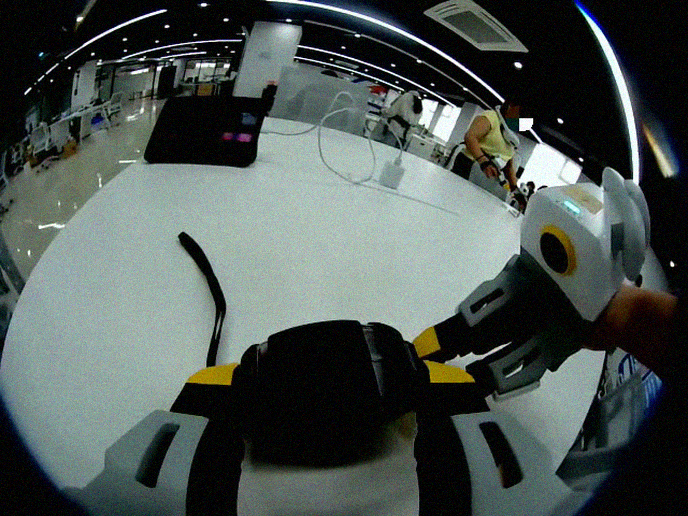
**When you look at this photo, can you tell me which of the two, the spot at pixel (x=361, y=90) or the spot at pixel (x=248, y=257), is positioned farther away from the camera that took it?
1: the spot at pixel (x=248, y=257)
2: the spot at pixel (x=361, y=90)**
2

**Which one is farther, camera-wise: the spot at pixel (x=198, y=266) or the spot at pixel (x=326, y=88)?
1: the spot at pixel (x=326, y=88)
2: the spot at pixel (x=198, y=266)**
1

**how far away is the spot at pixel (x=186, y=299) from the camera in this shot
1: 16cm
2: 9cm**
1

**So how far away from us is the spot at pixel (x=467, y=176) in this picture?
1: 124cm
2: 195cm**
1

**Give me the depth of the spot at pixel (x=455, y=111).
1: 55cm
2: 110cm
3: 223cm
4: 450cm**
4

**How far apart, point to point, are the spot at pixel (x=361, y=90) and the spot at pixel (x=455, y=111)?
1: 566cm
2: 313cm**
1

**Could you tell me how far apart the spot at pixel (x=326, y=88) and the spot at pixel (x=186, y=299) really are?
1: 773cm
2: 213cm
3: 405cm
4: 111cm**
4

